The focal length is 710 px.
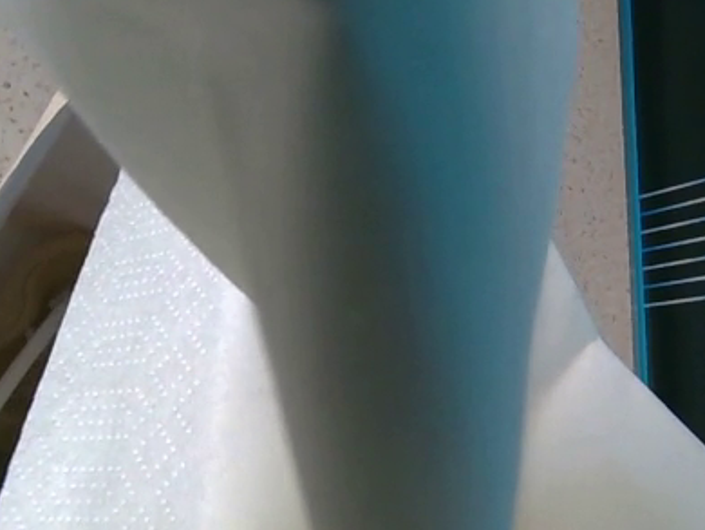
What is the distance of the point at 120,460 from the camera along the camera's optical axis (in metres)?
0.117

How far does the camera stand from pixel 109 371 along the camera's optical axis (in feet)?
0.413

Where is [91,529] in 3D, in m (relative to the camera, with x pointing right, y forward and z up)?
(-0.040, 0.112, -0.041)

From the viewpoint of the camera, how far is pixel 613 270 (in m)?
0.630

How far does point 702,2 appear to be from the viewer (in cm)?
66.0

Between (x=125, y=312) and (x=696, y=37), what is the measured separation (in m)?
0.687

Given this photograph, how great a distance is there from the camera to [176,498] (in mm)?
113

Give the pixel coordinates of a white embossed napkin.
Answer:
[398, 216]

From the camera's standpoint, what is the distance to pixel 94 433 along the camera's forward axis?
4.74 inches

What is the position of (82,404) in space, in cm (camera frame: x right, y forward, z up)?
(-4.5, 12.4, -2.4)

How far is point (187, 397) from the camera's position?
12.1cm

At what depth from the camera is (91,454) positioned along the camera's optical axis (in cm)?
11.9

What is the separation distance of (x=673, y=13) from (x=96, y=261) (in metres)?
0.708
